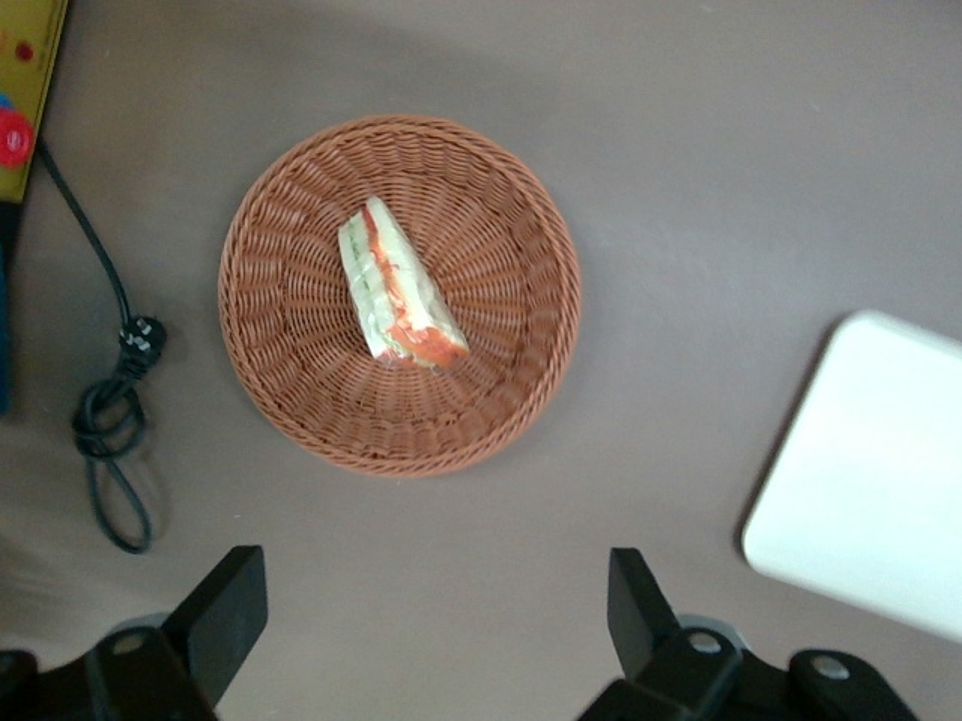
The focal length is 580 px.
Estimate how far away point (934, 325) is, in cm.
54.0
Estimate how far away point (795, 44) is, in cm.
49.9
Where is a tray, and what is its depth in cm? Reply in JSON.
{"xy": [865, 481], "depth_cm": 55.9}
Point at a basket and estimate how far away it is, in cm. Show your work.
Location: (286, 376)
Opposite edges: (218, 296), (580, 296)
Size in the image = 580 − 218 = 362 px
Real size ≈ 29.1 cm
Distance from the camera = focal length × real size ÷ size in the image = 580 × 29.1 ÷ 362 = 46.6 cm
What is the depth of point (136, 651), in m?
0.101
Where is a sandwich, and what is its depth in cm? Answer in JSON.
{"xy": [396, 286], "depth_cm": 41.8}
